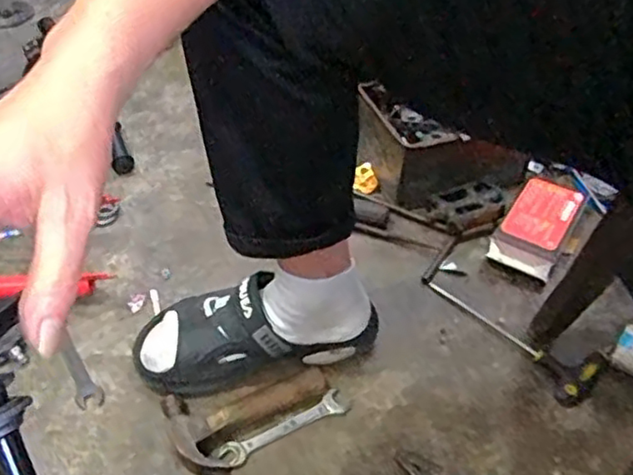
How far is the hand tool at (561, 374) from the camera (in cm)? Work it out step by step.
Edges: (439, 250), (595, 384)
Real span across the line of sight ≈ 24.3 cm
Span in the image = √((595 - 439)² + (384 - 250)²) = 206 px
Focal length ≈ 650 px
Depth = focal length × real span / span in the image = 650 × 24.3 / 206 = 76.7 cm
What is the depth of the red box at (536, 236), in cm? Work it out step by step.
Edges: (556, 183), (513, 269)
Real span across the line of sight ≈ 12.7 cm
Span in the image = √((556 - 513)² + (269 - 183)²) = 96 px
Depth = focal length × real span / span in the image = 650 × 12.7 / 96 = 86.0 cm
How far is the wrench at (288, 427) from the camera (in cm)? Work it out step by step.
Edges: (223, 460), (340, 401)
Real span across the line of sight ≈ 13.8 cm
Span in the image = √((340 - 223)² + (460 - 401)²) = 131 px
Depth = focal length × real span / span in the image = 650 × 13.8 / 131 = 68.5 cm
